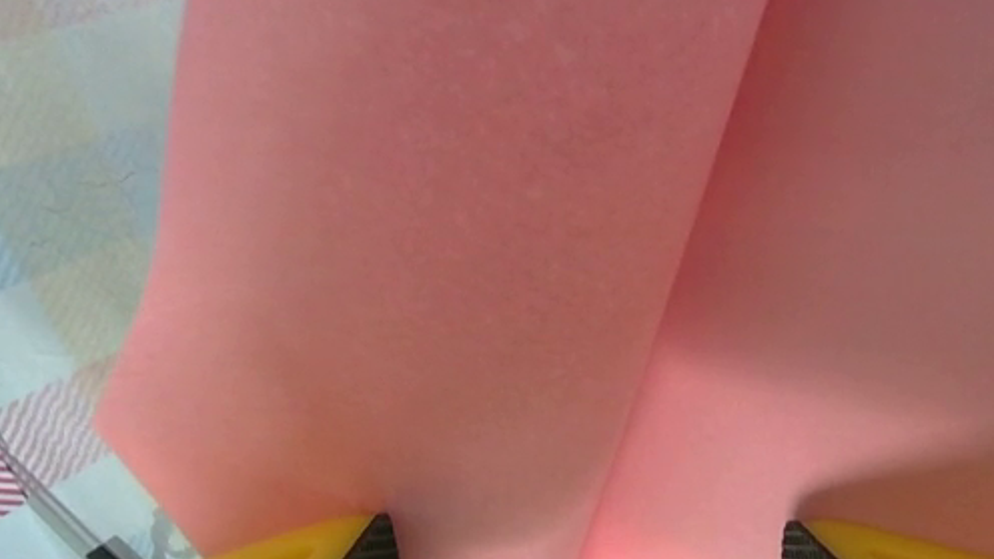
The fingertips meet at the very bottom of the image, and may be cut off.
(1) to point at the pink paper sheet at (475, 9) how must the gripper move in left right and up down
Answer in a sentence.
Solution: Lining the jaws up with the pink paper sheet at (475, 9) requires a translation of 1 cm left and 6 cm up.
